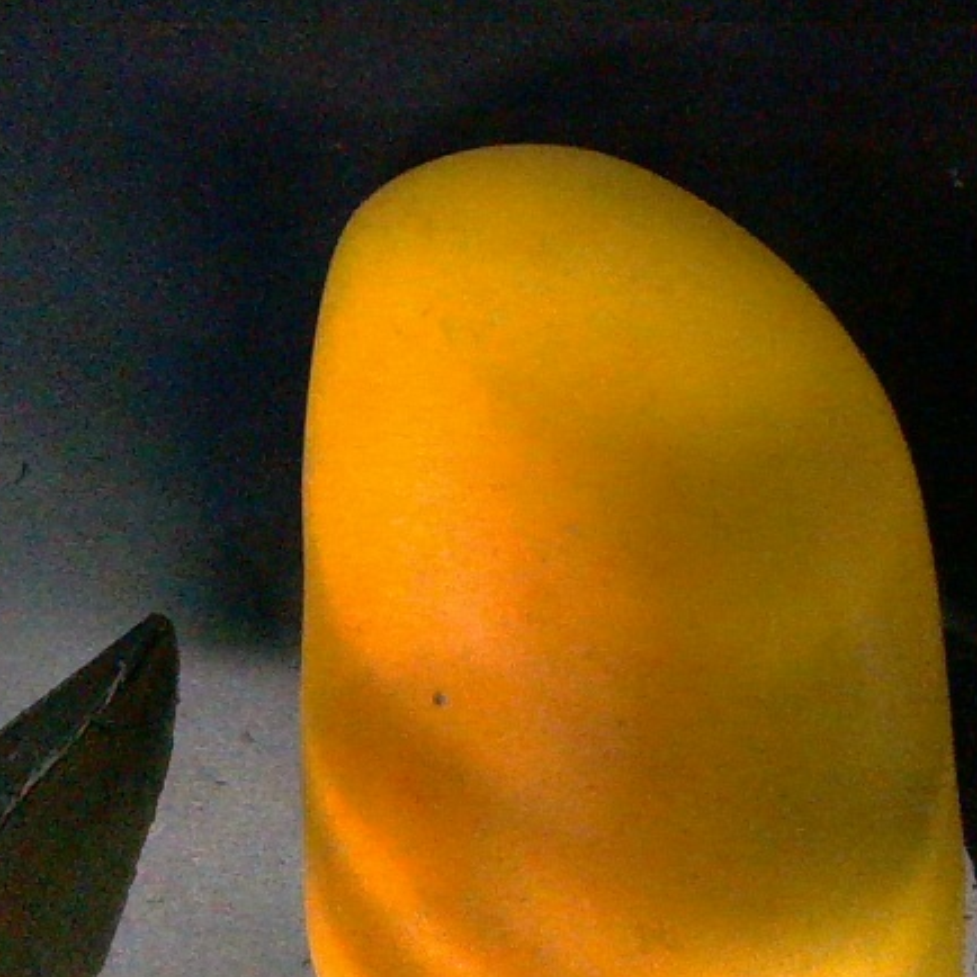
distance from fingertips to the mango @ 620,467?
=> I estimate 38 millimeters.
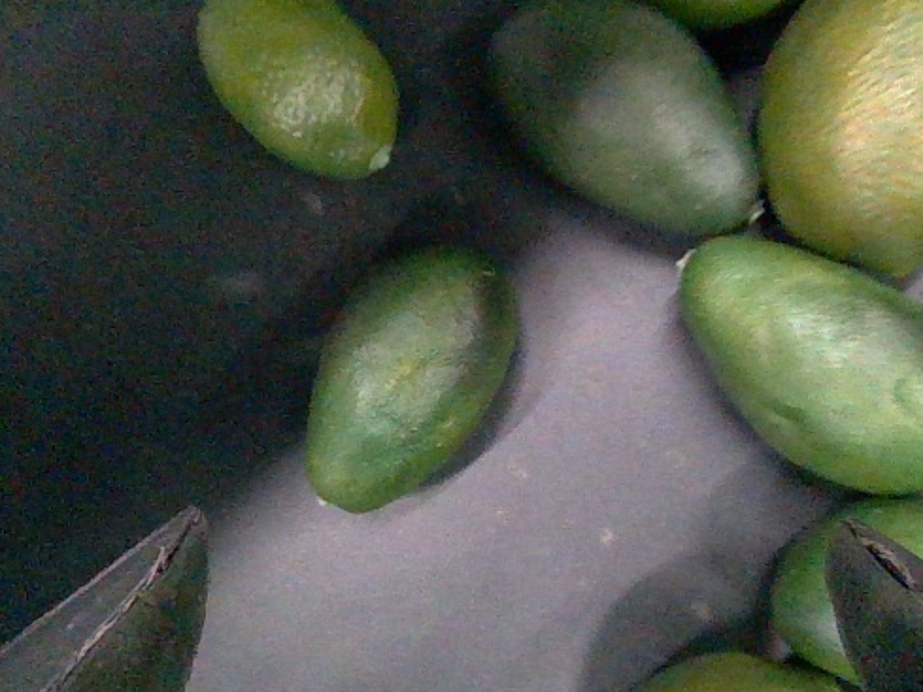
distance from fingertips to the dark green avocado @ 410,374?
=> I estimate 128 millimeters.
